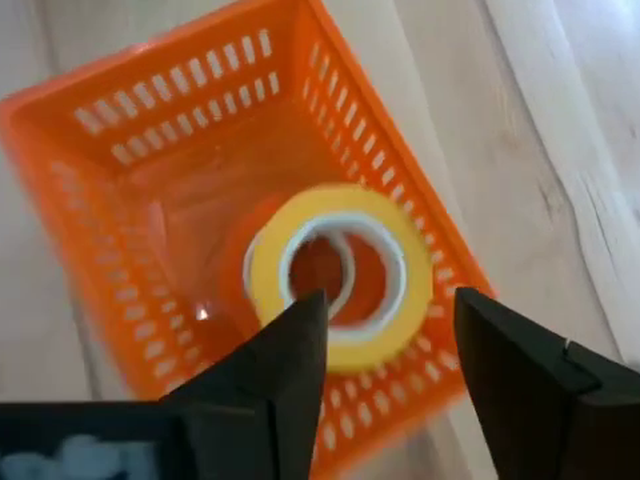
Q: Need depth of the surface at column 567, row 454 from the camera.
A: 6.0 cm
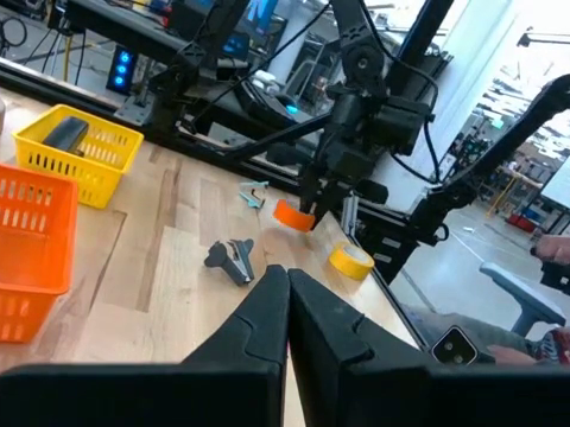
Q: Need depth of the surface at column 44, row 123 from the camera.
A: 42.1 cm
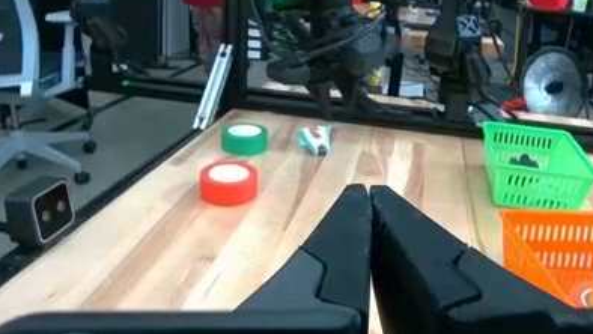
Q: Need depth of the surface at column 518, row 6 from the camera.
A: 337.8 cm
